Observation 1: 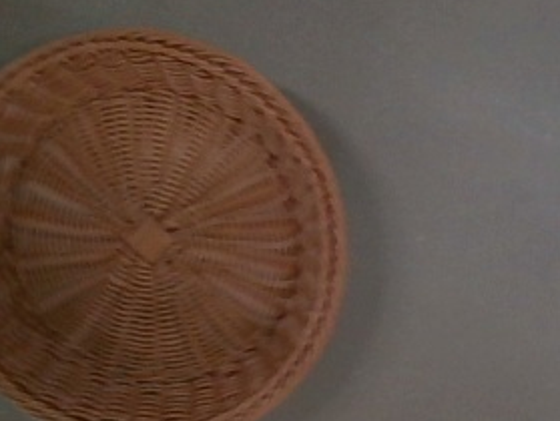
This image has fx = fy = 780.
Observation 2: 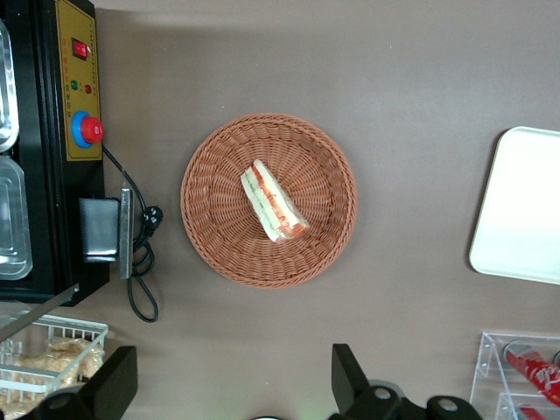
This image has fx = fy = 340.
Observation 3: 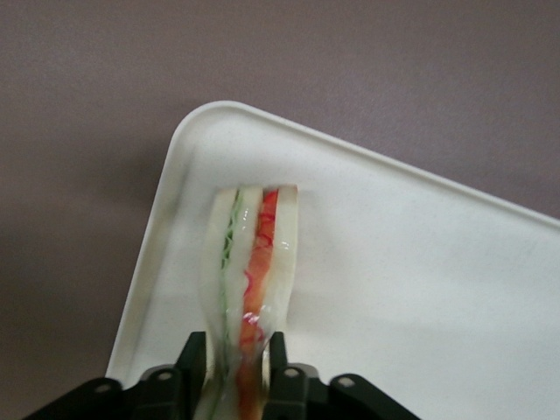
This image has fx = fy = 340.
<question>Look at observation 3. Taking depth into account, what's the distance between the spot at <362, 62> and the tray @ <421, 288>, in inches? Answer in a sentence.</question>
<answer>That's roughly 6 in.</answer>
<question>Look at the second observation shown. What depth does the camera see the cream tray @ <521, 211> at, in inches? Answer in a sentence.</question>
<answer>It's about 24 in away.</answer>
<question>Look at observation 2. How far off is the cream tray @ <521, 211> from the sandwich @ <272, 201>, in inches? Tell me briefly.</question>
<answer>Best guess: 18 in.</answer>
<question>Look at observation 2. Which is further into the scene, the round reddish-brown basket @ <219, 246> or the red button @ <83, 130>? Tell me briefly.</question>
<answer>Farther: the round reddish-brown basket</answer>
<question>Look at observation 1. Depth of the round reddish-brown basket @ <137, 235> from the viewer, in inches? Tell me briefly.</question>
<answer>Approximately 23 in.</answer>
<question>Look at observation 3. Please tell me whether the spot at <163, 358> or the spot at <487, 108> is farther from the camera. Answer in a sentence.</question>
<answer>The spot at <163, 358> is farther.</answer>
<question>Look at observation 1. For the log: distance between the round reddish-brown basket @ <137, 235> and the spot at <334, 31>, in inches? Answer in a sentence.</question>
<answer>The distance is about 8 in.</answer>
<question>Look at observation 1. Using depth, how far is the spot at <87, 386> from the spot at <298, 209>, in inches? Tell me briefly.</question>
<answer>Estimated: 8 in.</answer>
